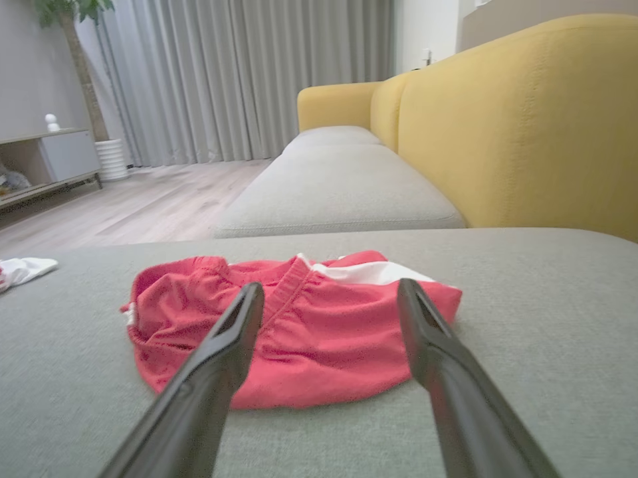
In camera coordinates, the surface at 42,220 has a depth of 2.12m.
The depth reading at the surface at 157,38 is 3.44m.
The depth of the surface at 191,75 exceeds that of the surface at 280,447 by 3.37m.
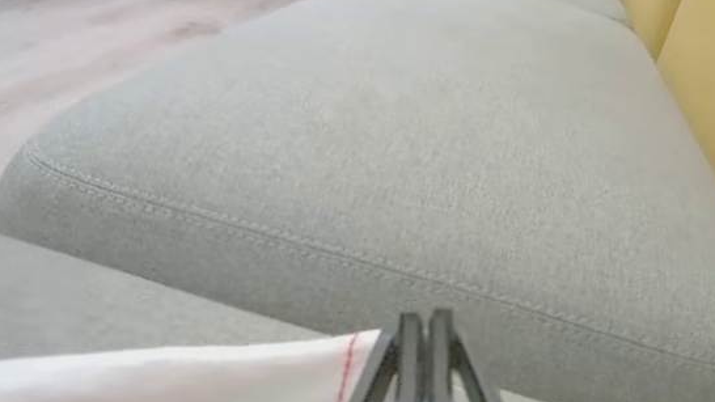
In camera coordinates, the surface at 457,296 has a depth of 0.38m.
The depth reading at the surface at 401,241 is 0.39m.
